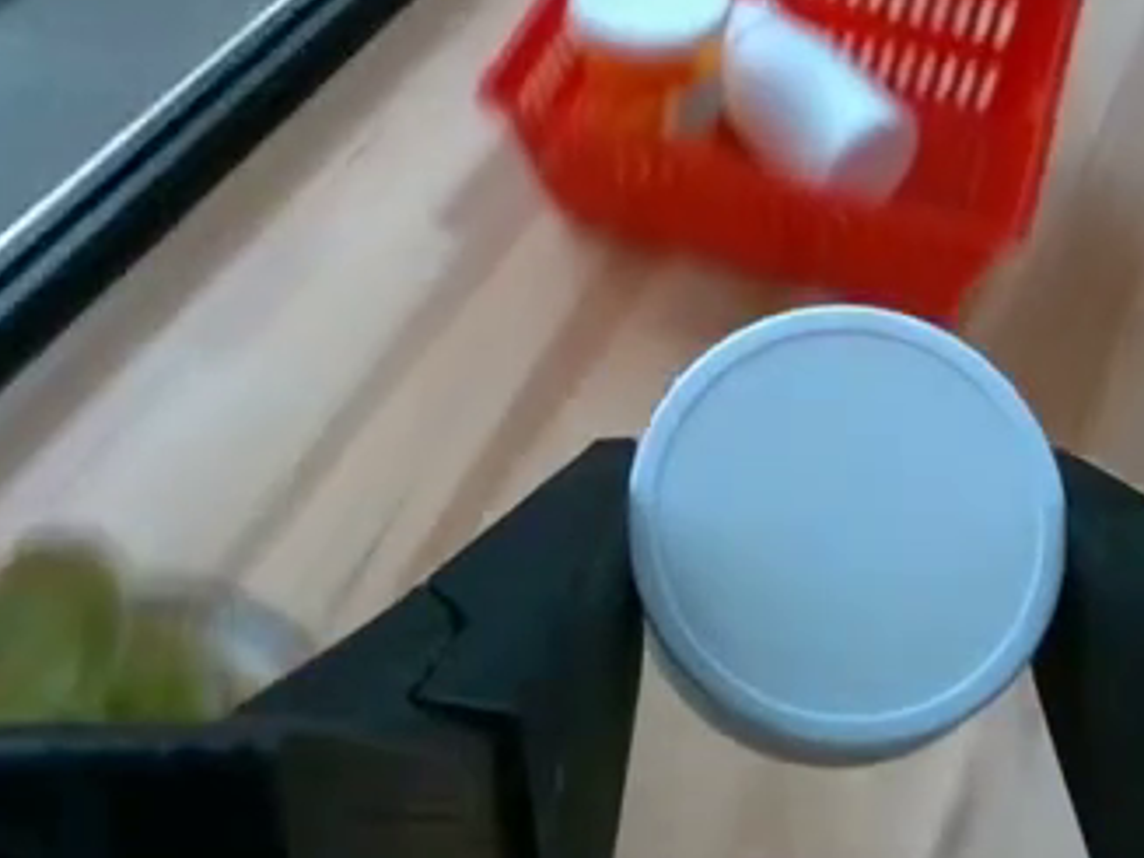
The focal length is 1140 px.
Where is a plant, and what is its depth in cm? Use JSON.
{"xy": [29, 642], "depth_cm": 19.4}
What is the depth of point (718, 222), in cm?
32.3
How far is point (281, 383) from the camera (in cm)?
31.7
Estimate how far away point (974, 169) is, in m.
0.37
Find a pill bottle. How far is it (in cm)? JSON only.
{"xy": [848, 530], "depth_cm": 9.3}
